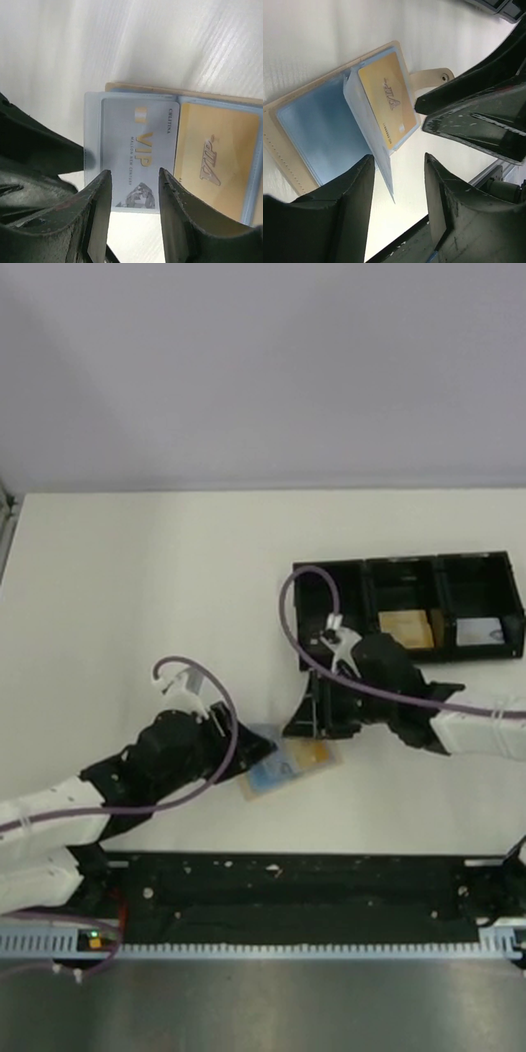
From the fingertips, the distance to the gold card seen at [217, 155] comes to six centimetres.
Measured from the fingertips, the silver card seen at [137, 152] is four centimetres away.
